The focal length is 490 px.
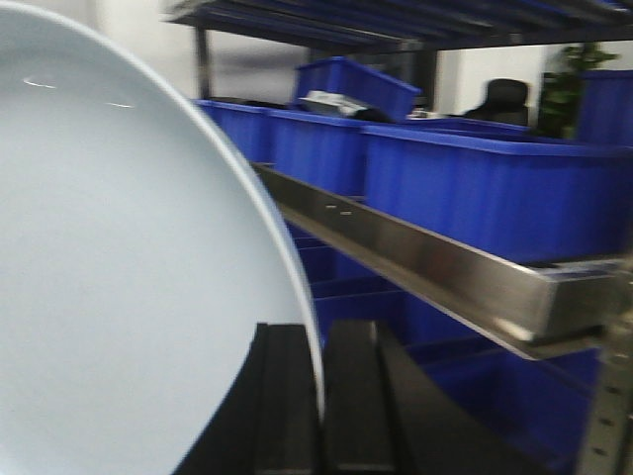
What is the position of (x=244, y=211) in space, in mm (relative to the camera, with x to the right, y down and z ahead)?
(-19, -3, 133)

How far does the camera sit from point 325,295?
1589 millimetres

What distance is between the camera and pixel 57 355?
0.158m

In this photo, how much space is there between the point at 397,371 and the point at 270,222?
0.140 ft

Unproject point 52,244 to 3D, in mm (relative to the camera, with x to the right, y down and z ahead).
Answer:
(-83, 8, 155)

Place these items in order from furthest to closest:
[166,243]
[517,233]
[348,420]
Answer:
[517,233]
[166,243]
[348,420]

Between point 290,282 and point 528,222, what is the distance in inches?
25.10

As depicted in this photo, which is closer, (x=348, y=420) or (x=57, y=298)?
(x=348, y=420)

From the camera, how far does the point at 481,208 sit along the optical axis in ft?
2.266

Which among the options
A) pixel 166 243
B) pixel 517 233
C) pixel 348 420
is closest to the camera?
pixel 348 420

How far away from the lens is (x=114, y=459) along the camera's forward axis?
0.511ft

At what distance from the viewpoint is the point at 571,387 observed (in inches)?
46.11

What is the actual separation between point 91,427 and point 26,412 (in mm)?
24

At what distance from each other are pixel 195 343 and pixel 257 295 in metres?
0.026

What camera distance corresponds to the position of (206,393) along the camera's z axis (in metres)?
0.148

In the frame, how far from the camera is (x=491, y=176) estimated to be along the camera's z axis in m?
0.685

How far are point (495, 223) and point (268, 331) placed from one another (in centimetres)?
62.7

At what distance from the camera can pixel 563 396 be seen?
1.186 m

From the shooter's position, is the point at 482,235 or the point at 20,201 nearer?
the point at 20,201

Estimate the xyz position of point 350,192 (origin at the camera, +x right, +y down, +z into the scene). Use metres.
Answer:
(0.066, -0.055, 0.944)

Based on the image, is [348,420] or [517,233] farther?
[517,233]

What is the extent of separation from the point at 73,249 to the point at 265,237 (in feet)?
0.219

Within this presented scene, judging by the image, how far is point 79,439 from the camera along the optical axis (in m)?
0.157
